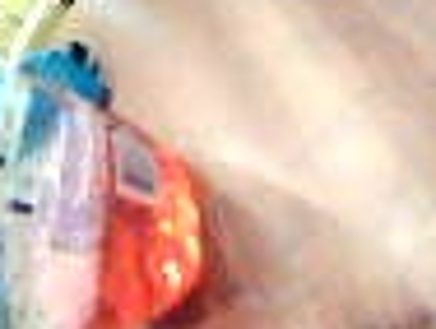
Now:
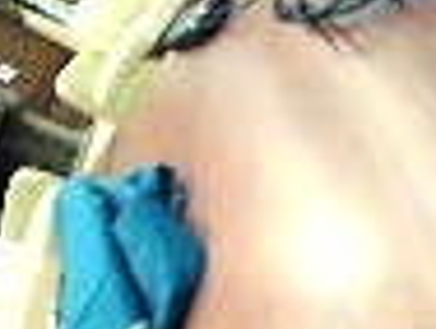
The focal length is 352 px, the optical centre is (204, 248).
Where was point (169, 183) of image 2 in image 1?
[83, 53]
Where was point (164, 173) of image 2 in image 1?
[79, 49]
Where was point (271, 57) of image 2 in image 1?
out of view
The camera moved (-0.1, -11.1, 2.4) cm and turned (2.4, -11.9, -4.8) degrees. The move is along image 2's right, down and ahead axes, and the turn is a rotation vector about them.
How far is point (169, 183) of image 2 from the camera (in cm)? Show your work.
Same point in image 1: (83, 53)
Lens distortion: too large to triangulate
Depth ~ 27.6 cm
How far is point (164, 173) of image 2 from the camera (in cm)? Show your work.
Same point in image 1: (79, 49)
Lens distortion: too large to triangulate
Depth ~ 27.3 cm
